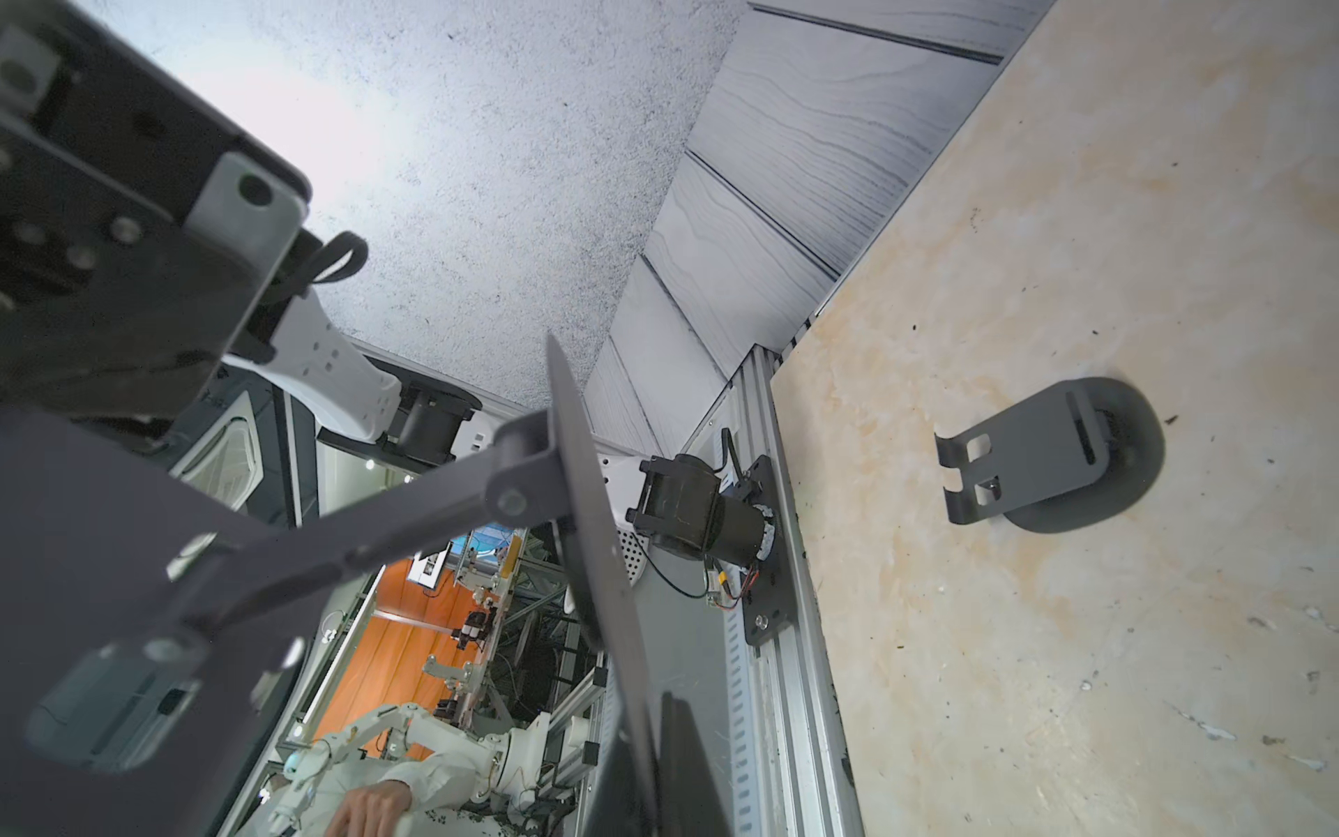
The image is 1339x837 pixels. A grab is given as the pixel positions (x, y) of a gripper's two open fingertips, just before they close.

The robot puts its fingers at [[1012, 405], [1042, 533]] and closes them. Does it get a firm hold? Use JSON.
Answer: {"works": true}

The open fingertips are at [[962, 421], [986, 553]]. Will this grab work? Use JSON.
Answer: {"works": true}

